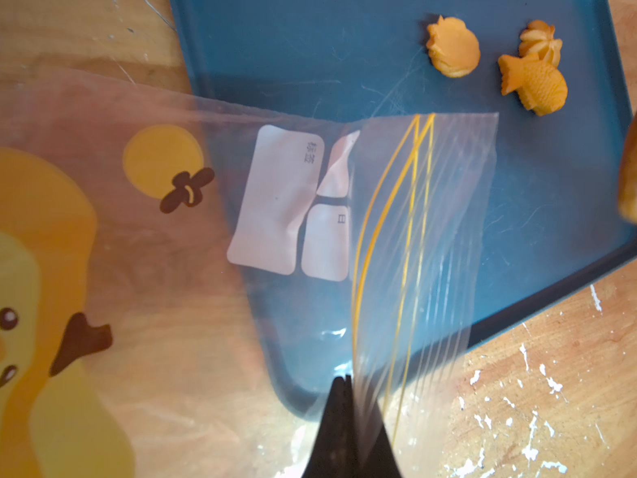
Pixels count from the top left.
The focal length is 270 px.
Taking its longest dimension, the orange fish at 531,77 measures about 6.5 centimetres.
